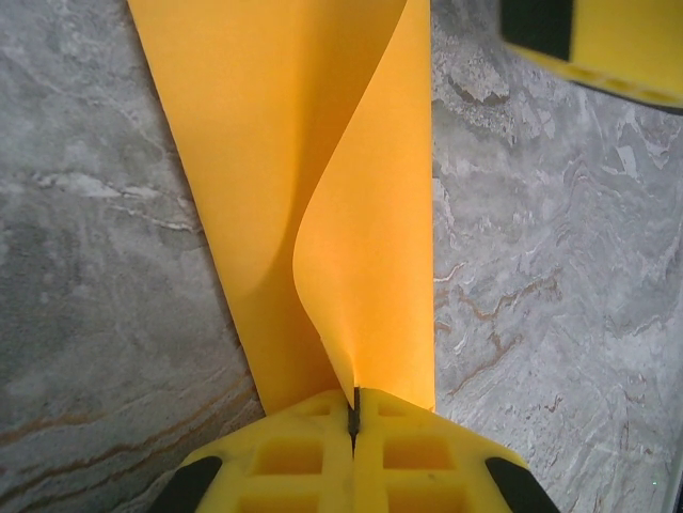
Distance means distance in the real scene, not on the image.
need distance the point at (530, 155) to the point at (404, 428)
Reply in plain English.
=> Approximately 0.137 m.
need distance the point at (240, 439) to the point at (555, 72)
Reply in plain English.
=> Approximately 0.136 m.
need distance the point at (168, 17) to the point at (222, 405)
Reply in plain English.
=> Approximately 0.073 m.
What is the depth value of the point at (530, 155)? Reply in plain English.
=> Maybe 0.170 m.
Estimate depth: the point at (555, 72). Reply in plain English.
=> It's roughly 0.130 m from the lens.
The point at (222, 405): more than 0.05 m from the lens or not? (Y/N)
=> Y
